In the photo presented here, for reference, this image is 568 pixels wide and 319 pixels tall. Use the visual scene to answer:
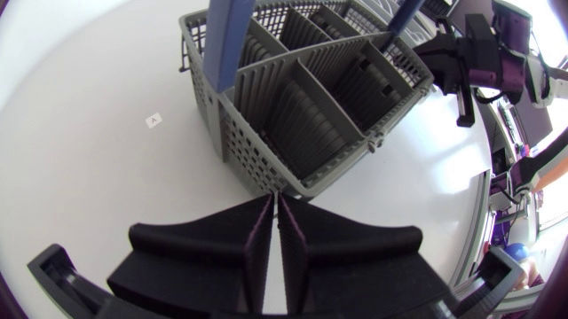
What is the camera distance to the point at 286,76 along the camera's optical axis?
15.2cm

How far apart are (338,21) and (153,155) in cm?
24.8

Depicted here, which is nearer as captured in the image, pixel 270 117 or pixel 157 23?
pixel 270 117

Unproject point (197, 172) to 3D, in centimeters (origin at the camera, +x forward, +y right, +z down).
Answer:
(19.2, -7.9, 2.8)

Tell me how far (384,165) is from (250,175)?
0.19 m

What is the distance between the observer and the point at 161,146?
0.19 m

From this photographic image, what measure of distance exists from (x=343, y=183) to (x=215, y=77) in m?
0.18

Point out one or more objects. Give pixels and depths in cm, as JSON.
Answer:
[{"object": "basket", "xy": [319, 97], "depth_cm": 14.5}]

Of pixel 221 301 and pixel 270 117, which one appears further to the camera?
pixel 270 117

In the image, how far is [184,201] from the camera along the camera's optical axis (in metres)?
0.18

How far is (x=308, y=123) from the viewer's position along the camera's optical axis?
158mm

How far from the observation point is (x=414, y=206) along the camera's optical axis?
9.23 inches

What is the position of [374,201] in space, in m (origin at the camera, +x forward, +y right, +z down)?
(0.223, 0.124, 0.071)

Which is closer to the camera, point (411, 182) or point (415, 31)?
point (411, 182)

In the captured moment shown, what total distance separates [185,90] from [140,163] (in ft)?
0.34

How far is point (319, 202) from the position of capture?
208mm

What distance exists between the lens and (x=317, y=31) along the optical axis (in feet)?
0.56

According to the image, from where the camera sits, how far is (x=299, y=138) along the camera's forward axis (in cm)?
17.2
